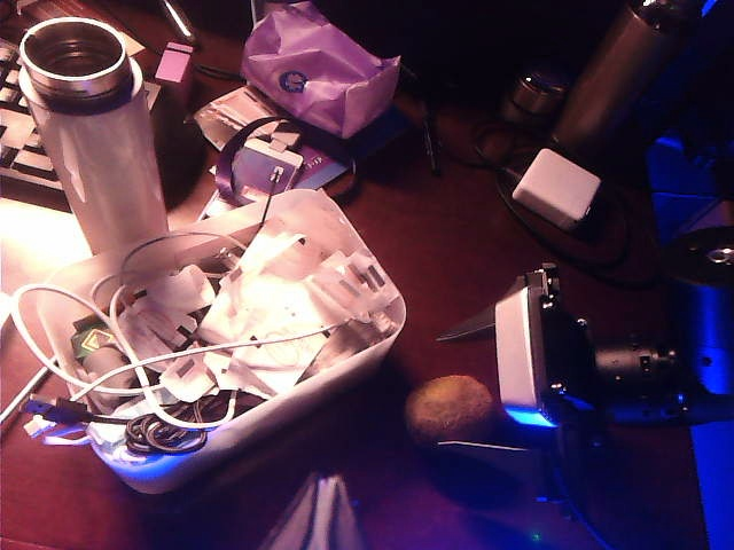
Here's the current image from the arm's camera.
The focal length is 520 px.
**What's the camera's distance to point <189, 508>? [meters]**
Its depth is about 0.366 meters.

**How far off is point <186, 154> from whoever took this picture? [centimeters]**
I'd estimate 49.9 centimeters.

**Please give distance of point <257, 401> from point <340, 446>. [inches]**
Just about 3.6 inches.

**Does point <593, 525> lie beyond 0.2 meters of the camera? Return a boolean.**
true

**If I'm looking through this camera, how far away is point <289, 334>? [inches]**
The depth is 14.6 inches.

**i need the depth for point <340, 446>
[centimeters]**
It's roughly 41.0 centimeters from the lens.

